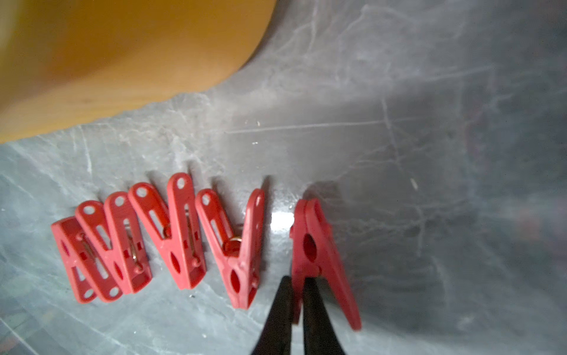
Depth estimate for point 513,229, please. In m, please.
Around 0.068m

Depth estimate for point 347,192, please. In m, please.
Around 0.080m

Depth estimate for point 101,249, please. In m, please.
Around 0.110m

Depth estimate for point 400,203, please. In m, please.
Around 0.076m

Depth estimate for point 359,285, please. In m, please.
Around 0.087m

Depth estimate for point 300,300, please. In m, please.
Around 0.083m

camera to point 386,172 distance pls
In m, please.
Around 0.075m

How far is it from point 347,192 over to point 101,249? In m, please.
Around 0.135m

